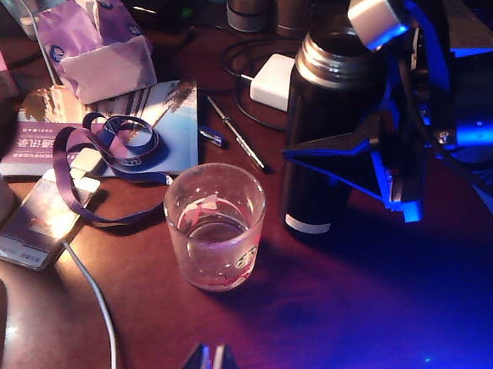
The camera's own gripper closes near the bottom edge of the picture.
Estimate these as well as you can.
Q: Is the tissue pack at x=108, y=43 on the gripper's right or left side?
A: left
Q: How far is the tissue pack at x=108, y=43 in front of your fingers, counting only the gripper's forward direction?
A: 38.9 centimeters
